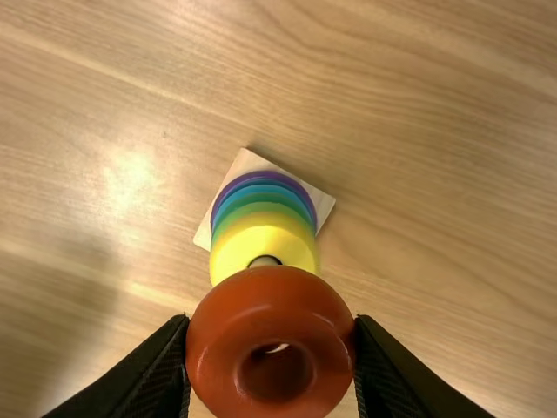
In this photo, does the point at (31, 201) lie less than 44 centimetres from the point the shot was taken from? Yep.
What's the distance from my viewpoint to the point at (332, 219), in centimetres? 28.3
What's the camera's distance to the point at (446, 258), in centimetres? 29.2
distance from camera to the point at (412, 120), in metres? 0.270
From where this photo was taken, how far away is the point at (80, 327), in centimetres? 29.5
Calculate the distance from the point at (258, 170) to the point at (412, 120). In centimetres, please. 13.1
